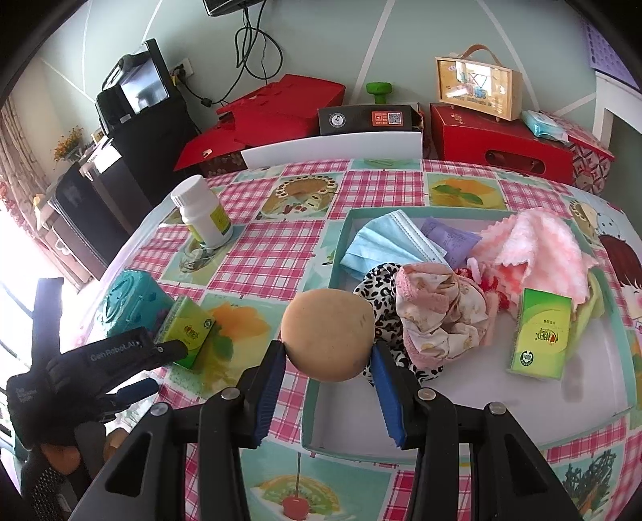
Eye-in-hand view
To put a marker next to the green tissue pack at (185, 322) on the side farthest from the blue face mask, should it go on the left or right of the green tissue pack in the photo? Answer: left
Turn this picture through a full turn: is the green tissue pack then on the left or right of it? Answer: left
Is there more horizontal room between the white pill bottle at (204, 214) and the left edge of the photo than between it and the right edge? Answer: no
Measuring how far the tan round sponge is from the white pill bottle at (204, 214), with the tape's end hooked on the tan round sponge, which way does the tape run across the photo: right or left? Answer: left
